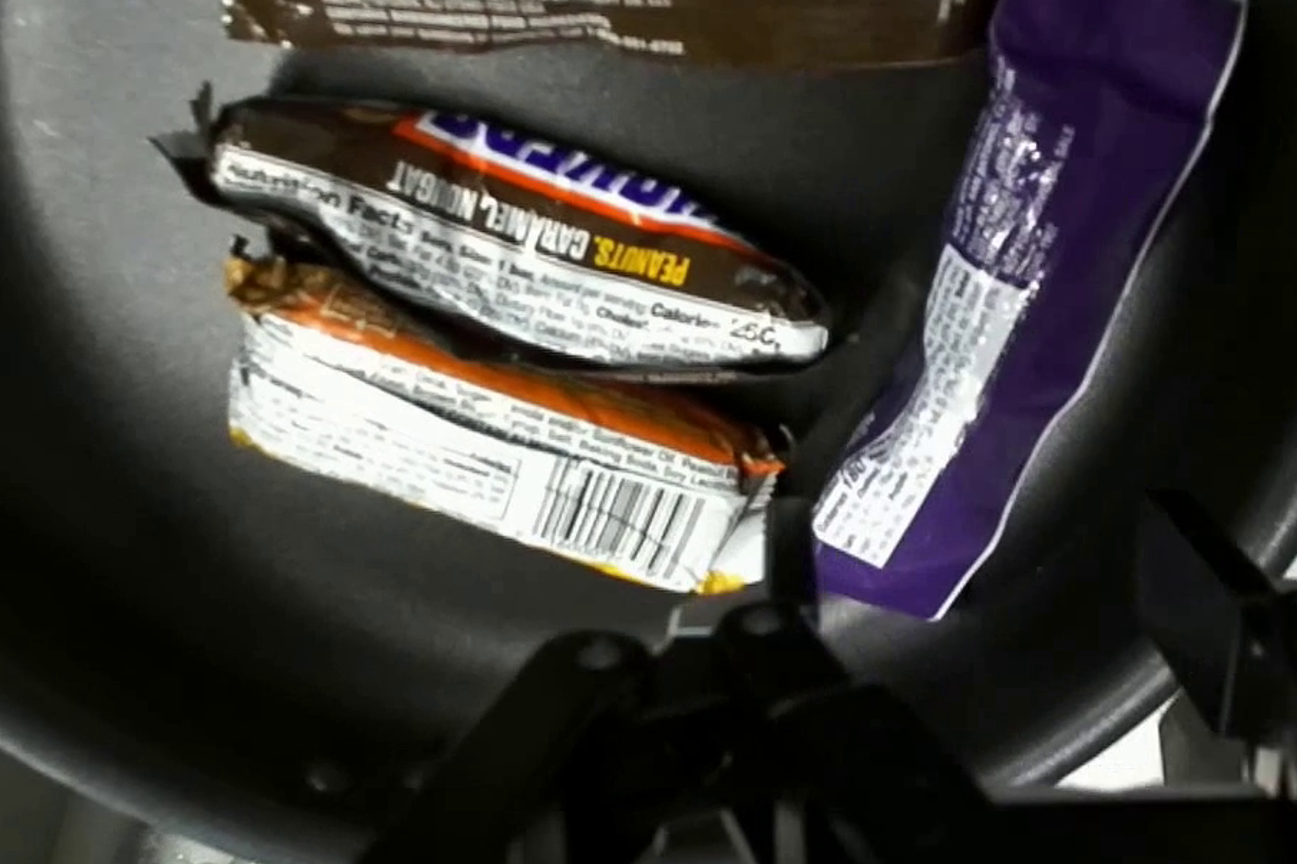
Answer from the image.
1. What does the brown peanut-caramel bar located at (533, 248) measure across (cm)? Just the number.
3.7
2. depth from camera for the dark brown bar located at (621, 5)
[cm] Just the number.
16.4
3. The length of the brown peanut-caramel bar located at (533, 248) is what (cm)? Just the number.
11.0
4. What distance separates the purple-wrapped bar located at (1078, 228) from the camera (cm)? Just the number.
17.9
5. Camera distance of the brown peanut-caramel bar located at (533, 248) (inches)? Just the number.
7.8
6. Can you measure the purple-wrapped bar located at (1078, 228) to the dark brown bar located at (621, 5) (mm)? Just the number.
84
